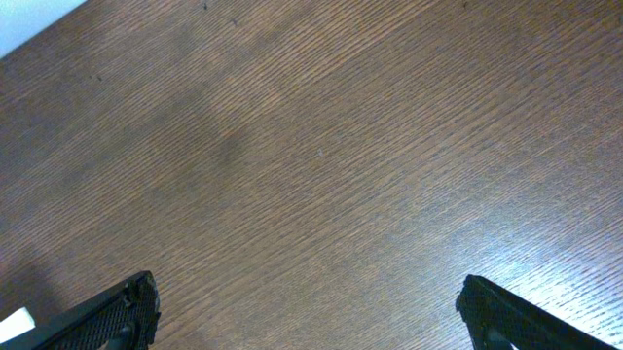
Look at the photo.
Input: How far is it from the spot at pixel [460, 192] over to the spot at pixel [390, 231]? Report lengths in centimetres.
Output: 5.5
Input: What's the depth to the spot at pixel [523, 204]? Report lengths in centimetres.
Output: 21.2
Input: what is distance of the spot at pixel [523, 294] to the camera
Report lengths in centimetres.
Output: 21.1
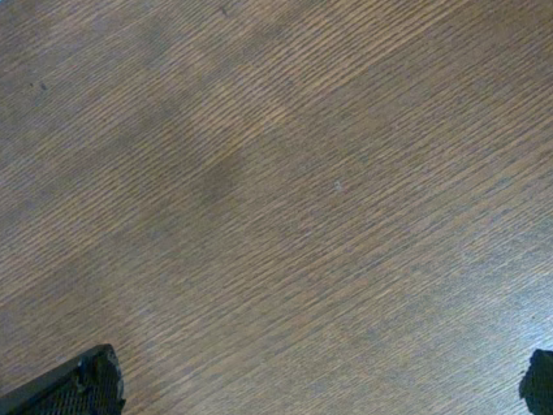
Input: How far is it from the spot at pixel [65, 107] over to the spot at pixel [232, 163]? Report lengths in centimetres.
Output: 10.1
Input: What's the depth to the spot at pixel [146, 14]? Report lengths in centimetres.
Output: 24.5
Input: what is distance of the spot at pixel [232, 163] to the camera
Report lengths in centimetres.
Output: 23.2
